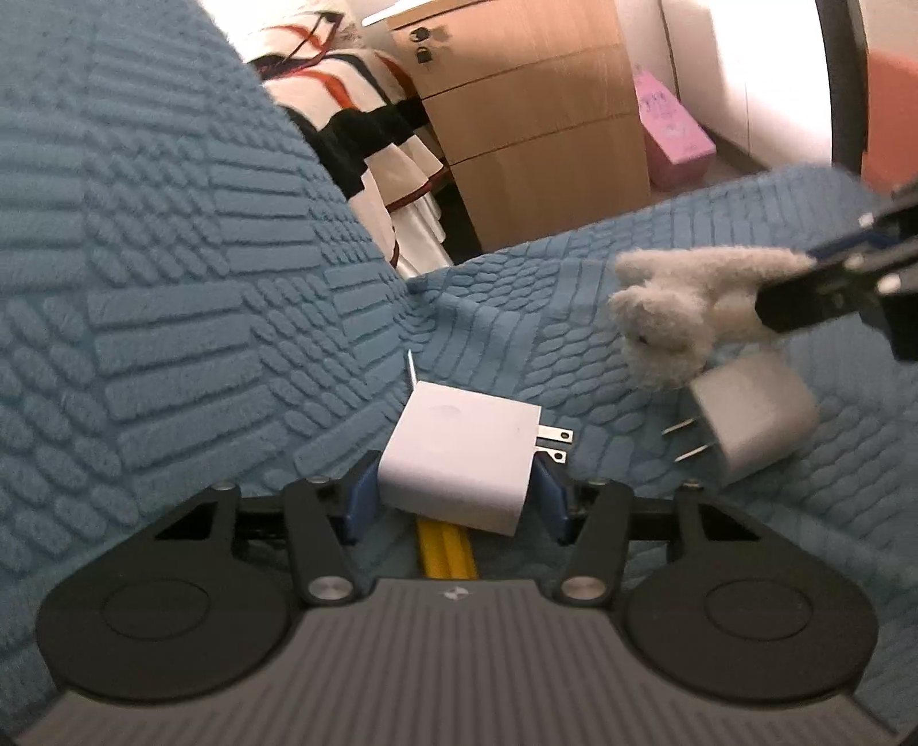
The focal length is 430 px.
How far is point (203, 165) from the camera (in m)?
0.13
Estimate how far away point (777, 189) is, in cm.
22.3
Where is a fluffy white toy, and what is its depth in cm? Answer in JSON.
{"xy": [687, 301], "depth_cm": 12.9}
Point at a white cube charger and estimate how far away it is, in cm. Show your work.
Position in the image: (457, 457)
Endpoints: (389, 440), (529, 472)
Span in pixels = √((529 − 389)² + (472 − 440)²) = 144 px
Real span ≈ 4.4 cm
Depth = focal length × real span / span in pixels = 430 × 4.4 / 144 = 13.1 cm
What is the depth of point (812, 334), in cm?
15.5
